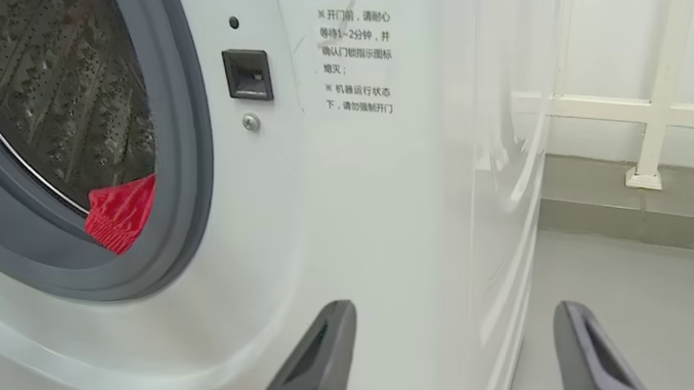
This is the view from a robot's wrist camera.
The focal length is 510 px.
* **the white railing seen at <654, 112> depth from viewpoint:** 830 millimeters
* **the point at <83, 176> depth from viewpoint:** 571 millimeters
* **the point at <610, 28> depth from viewpoint:** 854 millimeters
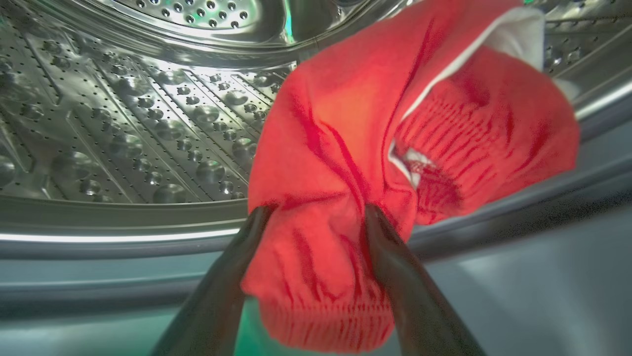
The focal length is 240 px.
* **the point at <147, 308> depth from viewpoint:** 141 millimeters
* **the point at <94, 270> depth from viewpoint:** 143 millimeters
* **the point at <62, 315> depth from viewpoint:** 122 millimeters
